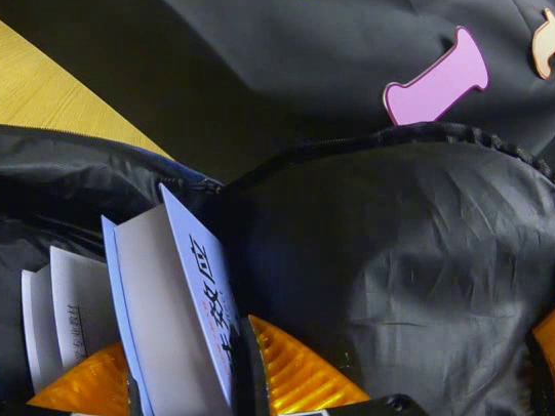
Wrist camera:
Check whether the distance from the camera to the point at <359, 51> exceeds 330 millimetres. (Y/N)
Y.
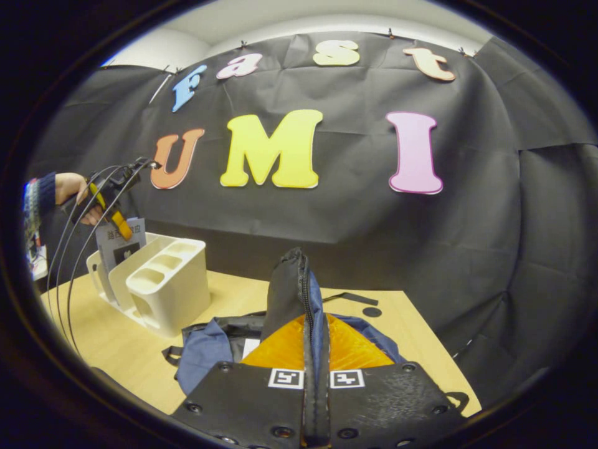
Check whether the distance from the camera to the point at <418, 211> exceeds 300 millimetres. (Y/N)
Y.
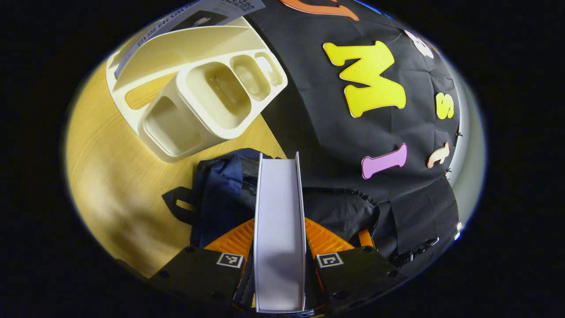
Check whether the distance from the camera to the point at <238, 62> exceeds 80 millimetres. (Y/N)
Y.
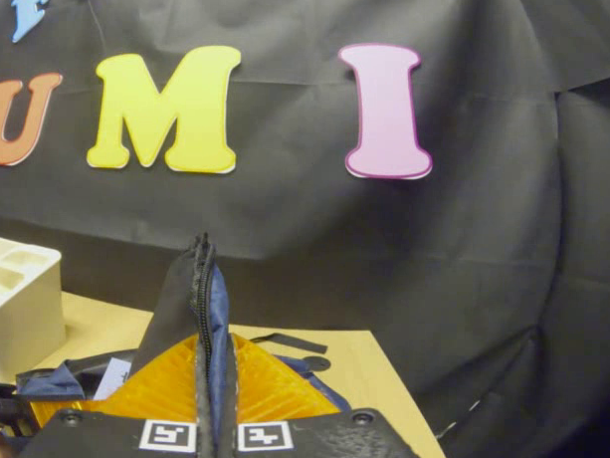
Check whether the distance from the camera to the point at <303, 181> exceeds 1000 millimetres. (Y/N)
N.
